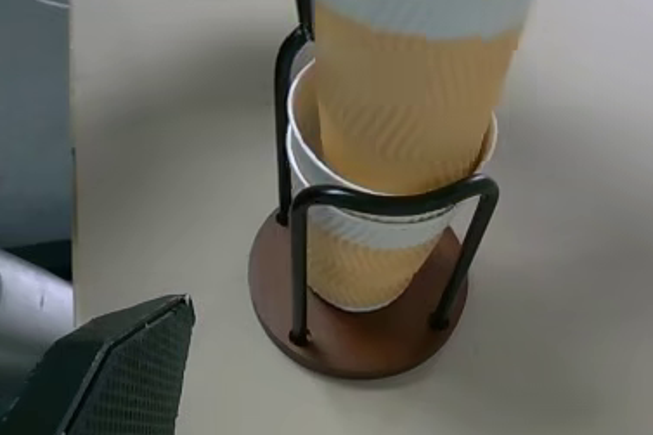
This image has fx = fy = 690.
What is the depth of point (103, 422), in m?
0.07
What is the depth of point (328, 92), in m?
0.21
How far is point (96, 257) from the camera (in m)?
0.34
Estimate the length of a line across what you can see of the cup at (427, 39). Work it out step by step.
Physical size ≈ 5.8 cm
Edges: (316, 47), (520, 34)
Size in pixels = √((520 - 316)² + (47 - 34)²) = 204 px
